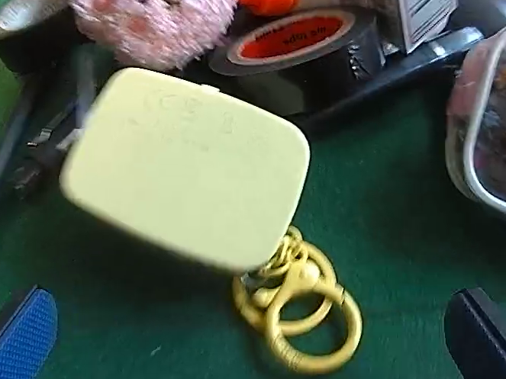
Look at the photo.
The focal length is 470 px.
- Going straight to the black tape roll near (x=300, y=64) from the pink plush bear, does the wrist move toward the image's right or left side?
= right
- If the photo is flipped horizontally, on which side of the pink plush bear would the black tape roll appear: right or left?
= left
